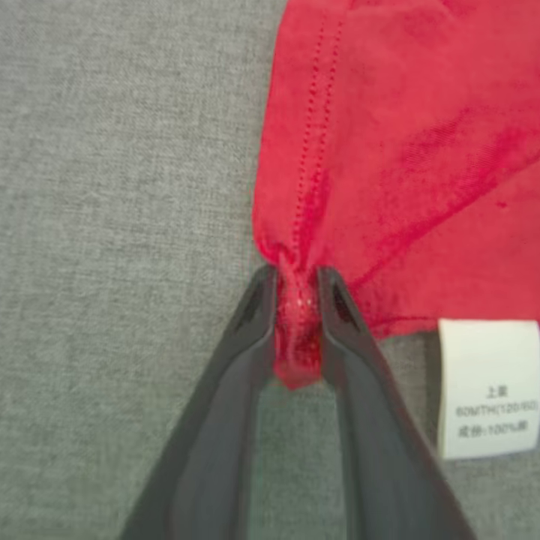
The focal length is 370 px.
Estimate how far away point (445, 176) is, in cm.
10.9
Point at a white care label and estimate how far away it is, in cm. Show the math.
Pixel: (489, 386)
Opposite edges: (489, 457), (491, 321)
Span in pixels = sqrt((491 - 489)^2 + (457 - 321)^2) = 136 px
Real span ≈ 3.4 cm
Distance from the camera = focal length * real span / span in pixels = 370 * 3.4 / 136 = 9.2 cm
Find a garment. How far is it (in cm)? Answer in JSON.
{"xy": [481, 150], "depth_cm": 11.1}
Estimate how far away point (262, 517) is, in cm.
8.6
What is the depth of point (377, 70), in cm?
11.4
